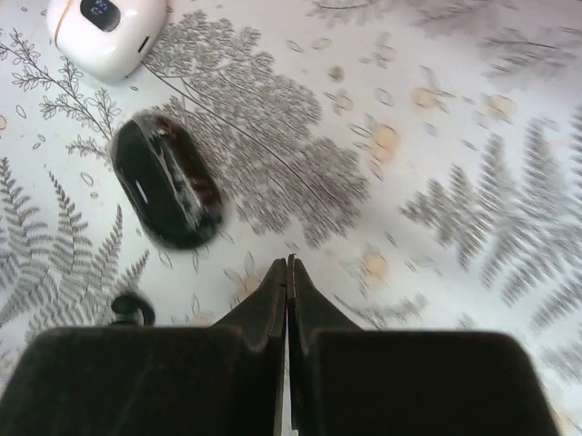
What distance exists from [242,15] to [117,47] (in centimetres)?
5.9

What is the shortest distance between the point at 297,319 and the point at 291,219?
93 mm

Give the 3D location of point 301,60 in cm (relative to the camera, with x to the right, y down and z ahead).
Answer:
(0.5, -7.6, 16.7)

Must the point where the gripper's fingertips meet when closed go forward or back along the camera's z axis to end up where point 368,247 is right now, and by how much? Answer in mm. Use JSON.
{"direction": "forward", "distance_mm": 21}

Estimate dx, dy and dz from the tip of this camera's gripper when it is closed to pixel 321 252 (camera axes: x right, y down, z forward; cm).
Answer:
(1.6, -0.4, 2.4)

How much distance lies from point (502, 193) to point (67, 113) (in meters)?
0.218

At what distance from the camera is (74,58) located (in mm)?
162

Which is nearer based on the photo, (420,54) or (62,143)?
(420,54)

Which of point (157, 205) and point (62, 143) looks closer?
point (157, 205)

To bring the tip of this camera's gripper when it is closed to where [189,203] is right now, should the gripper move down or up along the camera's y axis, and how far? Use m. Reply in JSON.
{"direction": "up", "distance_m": 0.027}

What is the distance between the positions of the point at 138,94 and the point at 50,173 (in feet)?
0.216

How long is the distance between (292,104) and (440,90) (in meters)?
0.067

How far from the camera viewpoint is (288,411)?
6.5 cm

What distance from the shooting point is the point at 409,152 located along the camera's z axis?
0.537 ft

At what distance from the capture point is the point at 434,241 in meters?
0.166

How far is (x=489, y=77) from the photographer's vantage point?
0.513 ft

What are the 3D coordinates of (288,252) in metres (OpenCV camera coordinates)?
(-0.001, 0.015, 0.176)

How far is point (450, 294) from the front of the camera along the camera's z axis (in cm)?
16.7

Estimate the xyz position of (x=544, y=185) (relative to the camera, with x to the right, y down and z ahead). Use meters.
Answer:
(0.112, -0.016, 0.157)

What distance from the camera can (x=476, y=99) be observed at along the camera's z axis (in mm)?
158

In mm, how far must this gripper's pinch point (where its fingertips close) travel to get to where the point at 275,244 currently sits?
29

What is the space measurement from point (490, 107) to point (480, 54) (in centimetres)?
2.4

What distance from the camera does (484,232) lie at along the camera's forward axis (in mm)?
162

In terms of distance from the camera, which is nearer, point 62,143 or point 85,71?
point 85,71

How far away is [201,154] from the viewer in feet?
0.581
